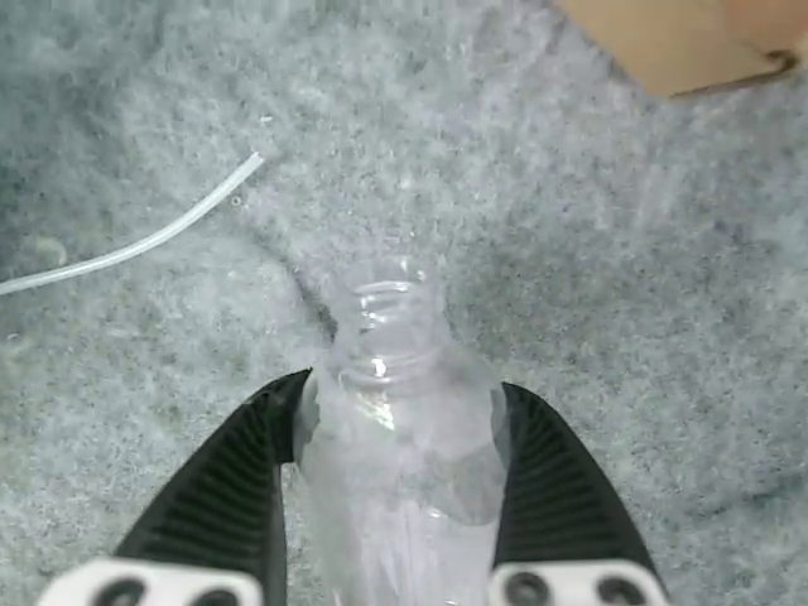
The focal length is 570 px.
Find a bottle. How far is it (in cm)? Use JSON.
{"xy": [402, 448], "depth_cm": 12.0}
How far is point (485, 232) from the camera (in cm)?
16.5
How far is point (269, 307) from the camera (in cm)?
16.8
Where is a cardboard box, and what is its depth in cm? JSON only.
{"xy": [674, 44], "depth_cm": 12.3}
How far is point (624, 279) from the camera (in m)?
0.17
